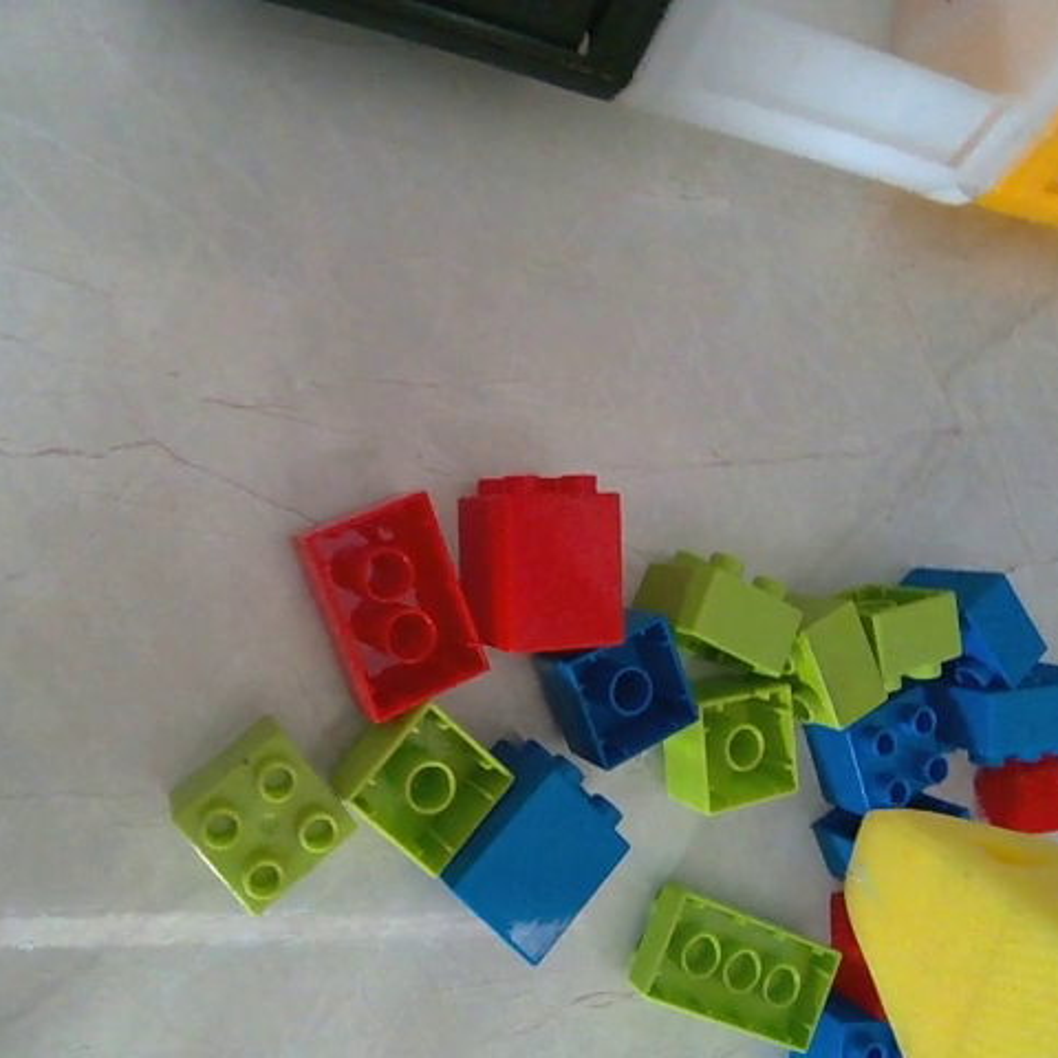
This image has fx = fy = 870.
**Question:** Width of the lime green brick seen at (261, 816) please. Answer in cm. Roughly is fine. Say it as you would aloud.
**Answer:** Three centimetres.

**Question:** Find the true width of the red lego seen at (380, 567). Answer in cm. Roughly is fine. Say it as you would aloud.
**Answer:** Three centimetres.

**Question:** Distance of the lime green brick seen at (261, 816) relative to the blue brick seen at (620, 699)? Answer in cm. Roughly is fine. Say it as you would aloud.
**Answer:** Ten centimetres.

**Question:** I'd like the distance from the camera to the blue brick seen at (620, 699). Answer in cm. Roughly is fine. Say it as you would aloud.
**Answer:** Twenty-three centimetres.

